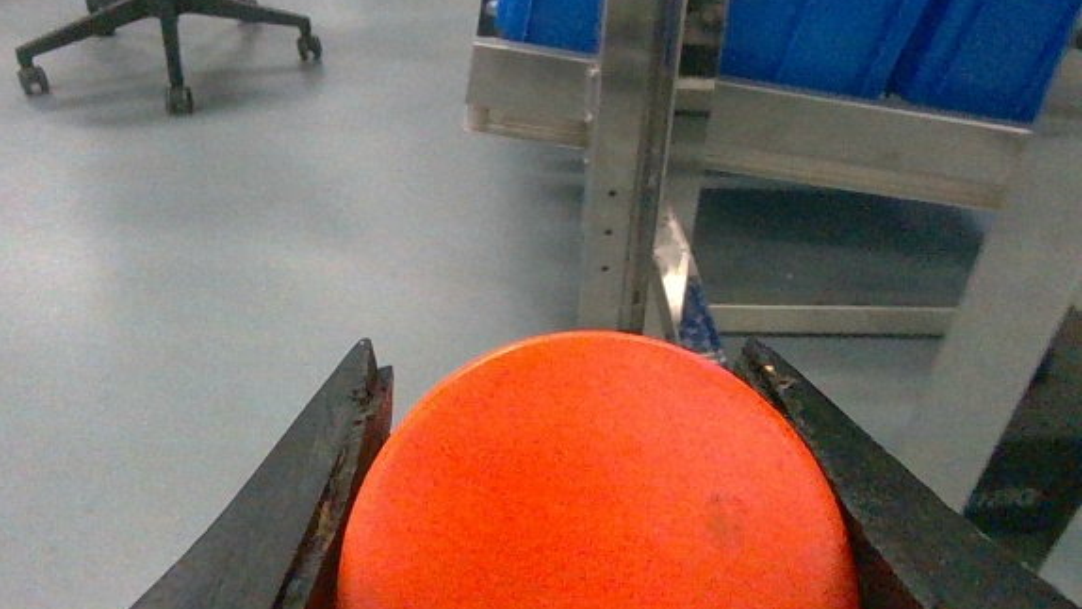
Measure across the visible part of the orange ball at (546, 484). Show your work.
Actual size ≈ 4.3 cm
Opposite edges: (364, 484), (826, 484)
Size in pixels = 826 - 364 = 462 px
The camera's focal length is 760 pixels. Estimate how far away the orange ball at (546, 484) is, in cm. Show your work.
Distance from the camera = focal length × actual size / size in pixels = 760 × 4.3 / 462 = 7.1 cm
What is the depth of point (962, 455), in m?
0.241
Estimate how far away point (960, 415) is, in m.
0.241
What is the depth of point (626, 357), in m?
0.073
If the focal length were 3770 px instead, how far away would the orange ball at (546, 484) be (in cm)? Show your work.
Distance from the camera = focal length × actual size / size in pixels = 3770 × 4.3 / 462 = 35.1 cm
